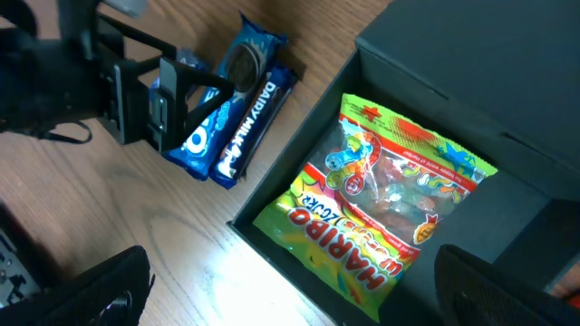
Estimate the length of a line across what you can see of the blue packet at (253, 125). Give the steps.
Physical size ≈ 14.2 cm
Opposite edges: (220, 184), (287, 67)
Apparent size = √((287 − 220)² + (184 − 67)²) = 135 px
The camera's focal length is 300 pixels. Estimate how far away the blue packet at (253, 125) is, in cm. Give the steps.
Distance = focal length × physical size / apparent size = 300 × 14.2 / 135 = 31.6 cm
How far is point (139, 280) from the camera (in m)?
0.092
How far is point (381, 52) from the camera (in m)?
0.216
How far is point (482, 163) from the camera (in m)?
0.243
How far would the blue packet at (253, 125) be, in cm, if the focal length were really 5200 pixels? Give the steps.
Distance = focal length × physical size / apparent size = 5200 × 14.2 / 135 = 547.0 cm
